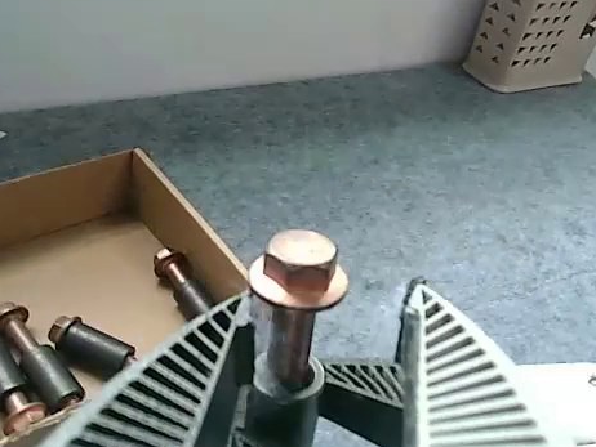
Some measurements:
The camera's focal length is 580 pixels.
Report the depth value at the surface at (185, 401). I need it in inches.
3.8 inches
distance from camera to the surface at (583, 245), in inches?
18.3 inches
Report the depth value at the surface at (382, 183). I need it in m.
0.481 meters
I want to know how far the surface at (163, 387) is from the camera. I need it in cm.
9.8 centimeters
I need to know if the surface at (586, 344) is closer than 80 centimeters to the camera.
yes
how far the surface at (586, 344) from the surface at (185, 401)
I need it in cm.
36.0 centimeters
